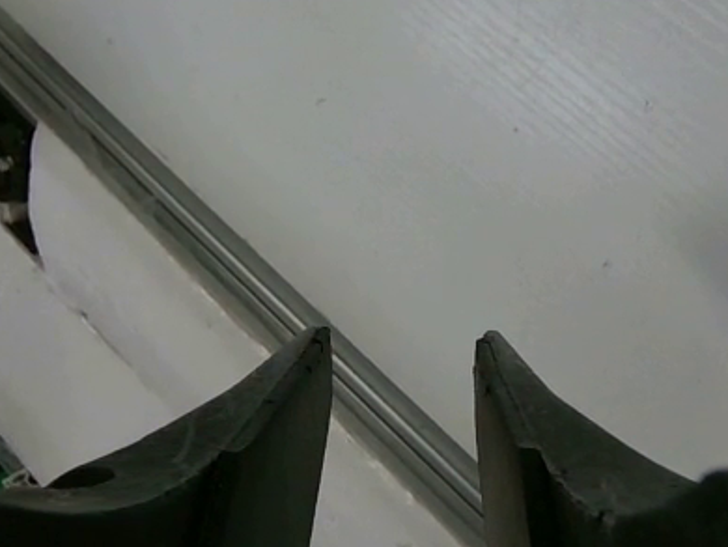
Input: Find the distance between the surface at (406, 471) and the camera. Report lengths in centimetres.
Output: About 39.6 cm.
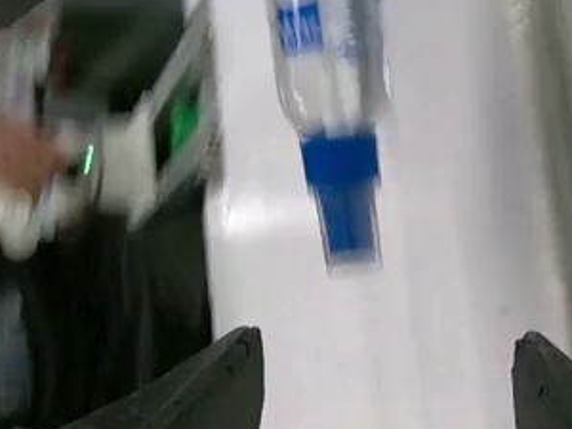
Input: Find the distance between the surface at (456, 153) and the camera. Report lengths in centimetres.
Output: About 42.5 cm.
